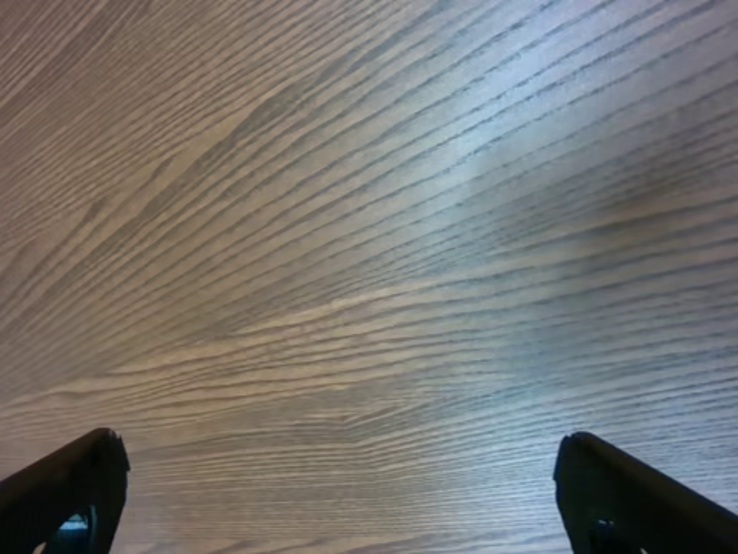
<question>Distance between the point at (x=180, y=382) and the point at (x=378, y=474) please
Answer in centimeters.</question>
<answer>16.0</answer>
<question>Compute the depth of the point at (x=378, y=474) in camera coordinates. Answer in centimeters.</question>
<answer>32.1</answer>
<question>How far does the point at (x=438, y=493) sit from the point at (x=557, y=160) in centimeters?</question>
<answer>20.5</answer>
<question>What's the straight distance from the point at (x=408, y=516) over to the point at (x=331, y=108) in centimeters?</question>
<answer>25.3</answer>
